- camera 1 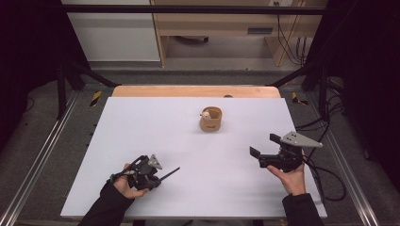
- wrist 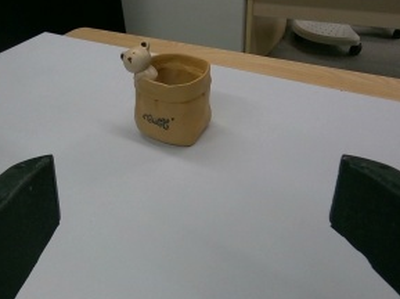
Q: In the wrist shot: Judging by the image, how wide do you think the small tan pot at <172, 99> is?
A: Roughly 0.076 m.
